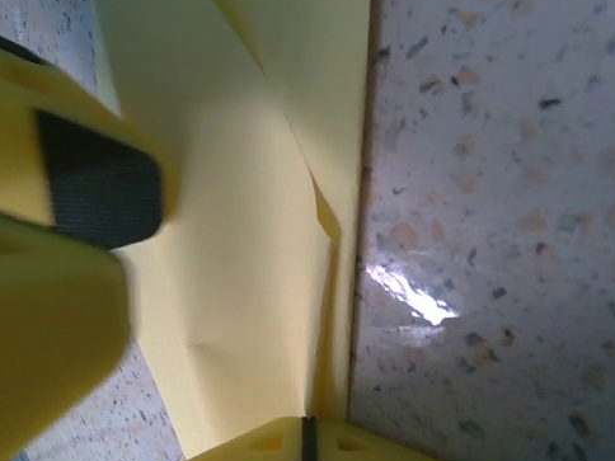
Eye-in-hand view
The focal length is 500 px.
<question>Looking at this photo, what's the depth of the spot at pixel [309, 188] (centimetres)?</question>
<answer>Maybe 8.0 centimetres.</answer>
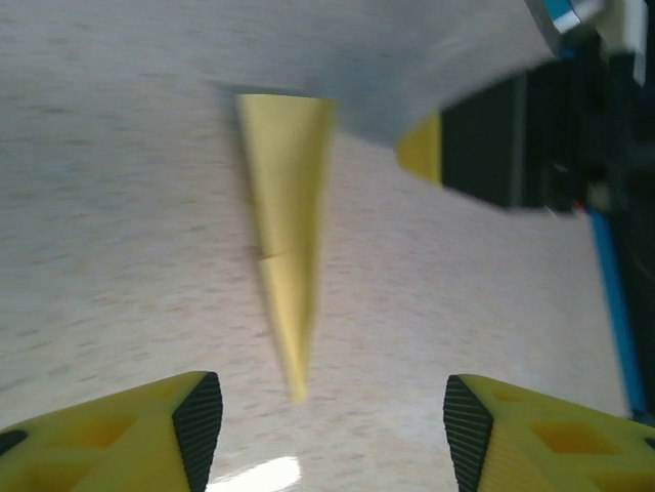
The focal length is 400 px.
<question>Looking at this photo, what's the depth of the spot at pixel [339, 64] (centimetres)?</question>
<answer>Maybe 32.5 centimetres.</answer>
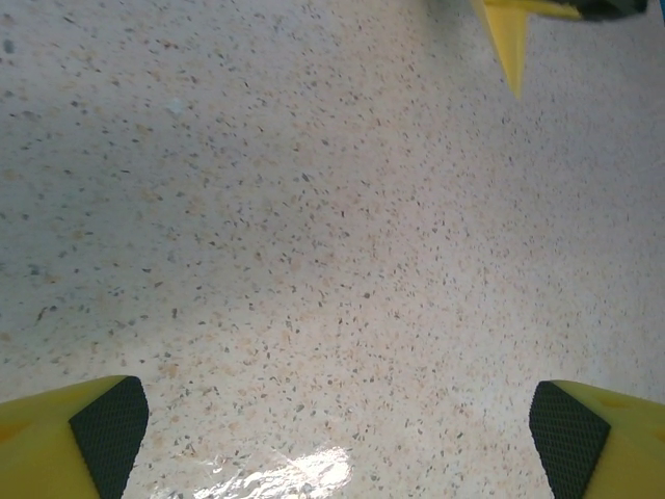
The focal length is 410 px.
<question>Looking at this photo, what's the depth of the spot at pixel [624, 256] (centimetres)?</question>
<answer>Maybe 40.0 centimetres.</answer>
